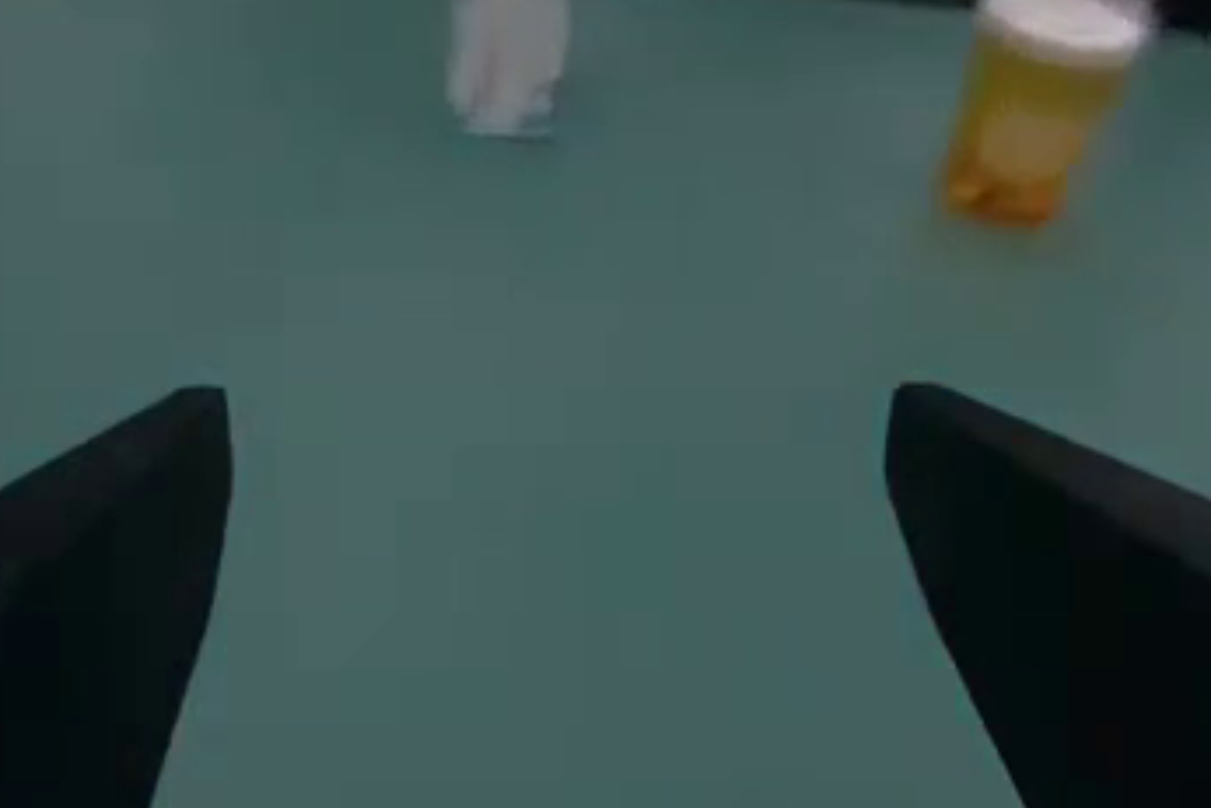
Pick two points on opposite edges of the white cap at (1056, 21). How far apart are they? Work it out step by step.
Real size ≈ 4.8 cm
Edge pixels: (977, 11), (1151, 33)
Size in pixels = √((1151 - 977)² + (33 - 11)²) = 175 px
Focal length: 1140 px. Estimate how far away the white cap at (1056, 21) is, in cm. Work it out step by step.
Distance from the camera = focal length × real size / size in pixels = 1140 × 4.8 / 175 = 31.3 cm
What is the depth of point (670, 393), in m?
0.286
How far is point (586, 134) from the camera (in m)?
0.382
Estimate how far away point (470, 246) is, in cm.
33.0
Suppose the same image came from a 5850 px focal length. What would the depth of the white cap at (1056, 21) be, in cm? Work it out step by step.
Distance from the camera = focal length × real size / size in pixels = 5850 × 4.8 / 175 = 160.5 cm
